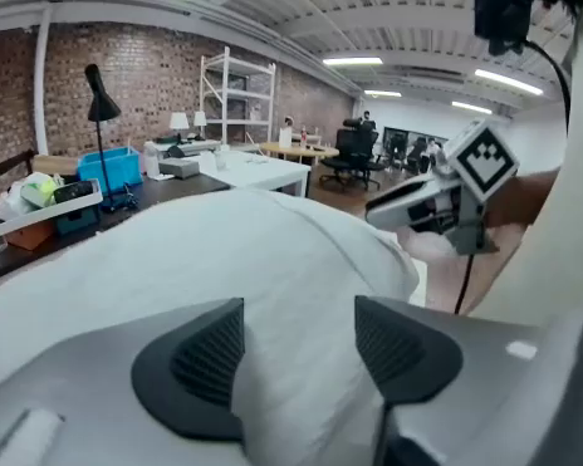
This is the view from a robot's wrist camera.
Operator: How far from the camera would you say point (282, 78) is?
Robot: Around 321.6 cm
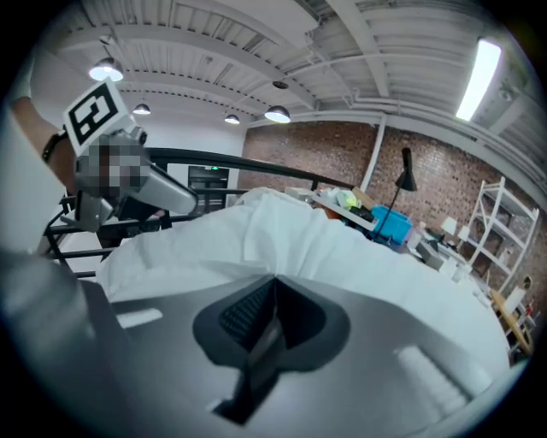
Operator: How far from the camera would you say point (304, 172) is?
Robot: Around 121.4 cm
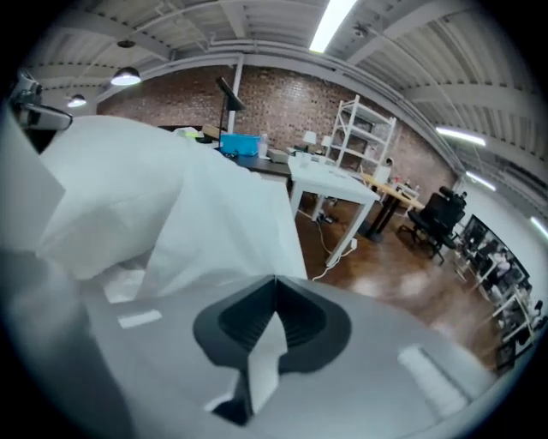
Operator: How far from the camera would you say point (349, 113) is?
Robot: Around 209.7 cm
